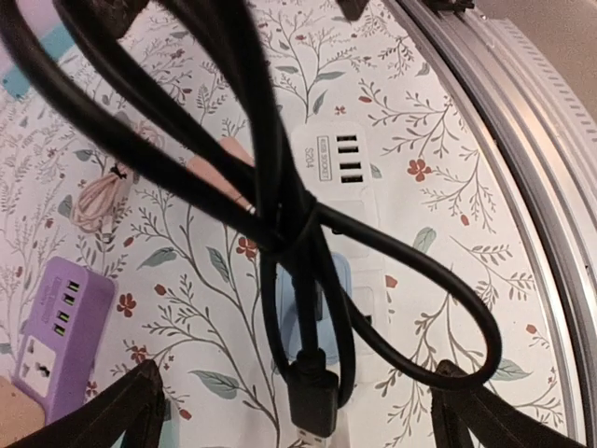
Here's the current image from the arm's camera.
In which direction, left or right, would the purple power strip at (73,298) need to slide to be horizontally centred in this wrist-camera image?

Right

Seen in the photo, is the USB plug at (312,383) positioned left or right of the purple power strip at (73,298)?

Right

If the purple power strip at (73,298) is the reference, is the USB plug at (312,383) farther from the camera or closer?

Closer

